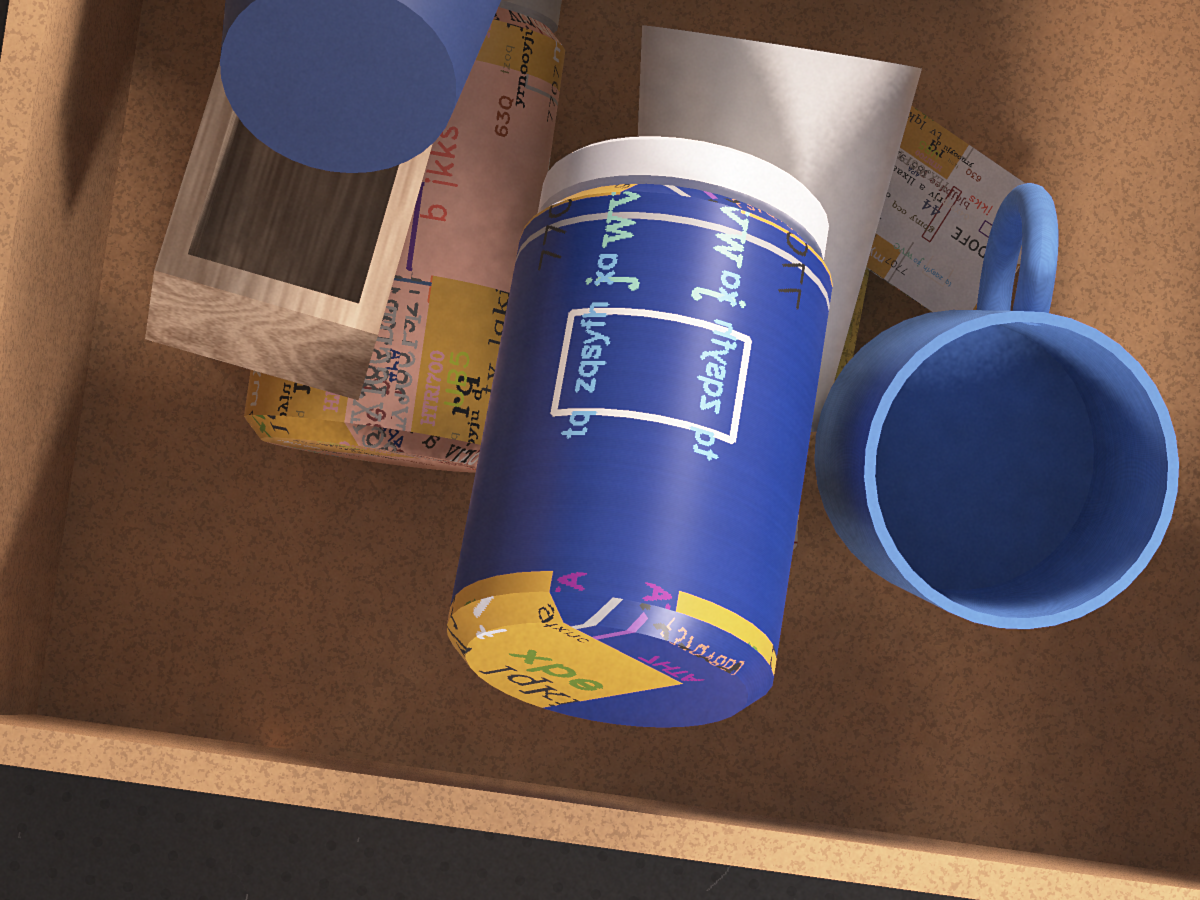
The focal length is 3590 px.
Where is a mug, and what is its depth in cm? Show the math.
Location: (1000, 447)
Edges: (887, 579), (1114, 341)
Apparent size = sqrt((1114 - 887)**2 + (579 - 341)**2) = 329 px
True size ~ 9.3 cm
Distance = focal length * true size / apparent size = 3590 * 9.3 / 329 = 101.5 cm
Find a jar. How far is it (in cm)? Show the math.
Location: (646, 436)
Edges: (599, 721), (689, 139)
Apparent size = sqrt((689 - 599)**2 + (721 - 139)**2) = 589 px
True size ~ 16.0 cm
Distance = focal length * true size / apparent size = 3590 * 16.0 / 589 = 97.5 cm
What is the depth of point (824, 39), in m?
1.153
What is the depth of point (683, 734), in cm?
113.7
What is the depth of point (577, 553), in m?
0.919
